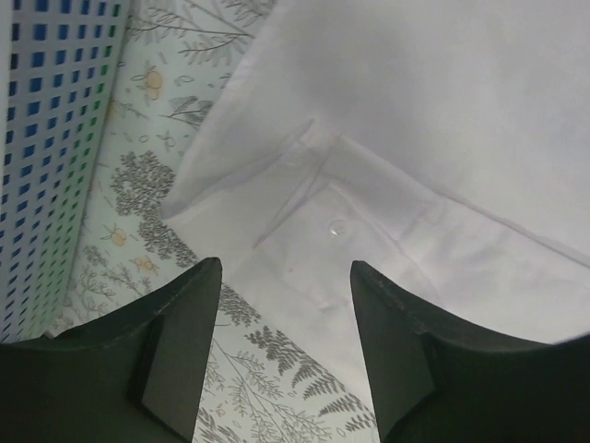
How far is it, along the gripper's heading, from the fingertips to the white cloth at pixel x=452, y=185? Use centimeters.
5.1 centimetres
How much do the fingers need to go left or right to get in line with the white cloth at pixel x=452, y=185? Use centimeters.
Right: 8.5 centimetres
